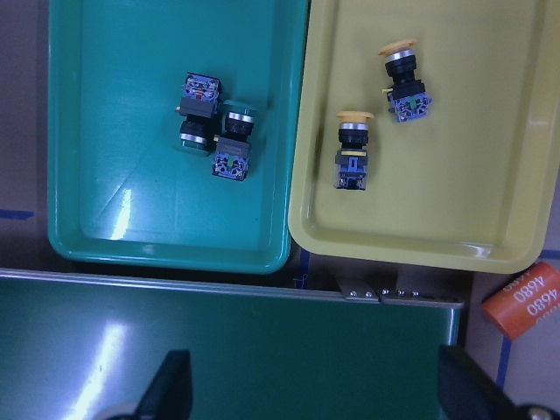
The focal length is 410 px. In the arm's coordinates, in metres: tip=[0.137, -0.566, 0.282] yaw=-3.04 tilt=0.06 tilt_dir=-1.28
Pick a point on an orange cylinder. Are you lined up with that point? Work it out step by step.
Orange cylinder: pixel (529, 297)
Where the gripper would land: (296, 247)
Error right in the picture ≈ 0.236 m
Error up in the picture ≈ -0.051 m
Picture right, in the arm's axes = (cos(yaw), sin(yaw)) = (cos(-3.04), sin(-3.04)) = (-0.995, -0.101)
Picture up, in the arm's axes = (-sin(yaw), cos(yaw)) = (0.101, -0.995)
Move = error right × picture right + error up × picture up = 0.236 × (-0.995, -0.101) + (-0.051) × (0.101, -0.995) = (-0.240, 0.027) m
Goal = tip + move = (0.137, -0.566) + (-0.240, 0.027) = (-0.103, -0.539) m
Distance to move = √((-0.240)² + 0.027²) = 0.242 m
Lined up (within 0.02 m)? 0.242 ≥ 0.02, so no
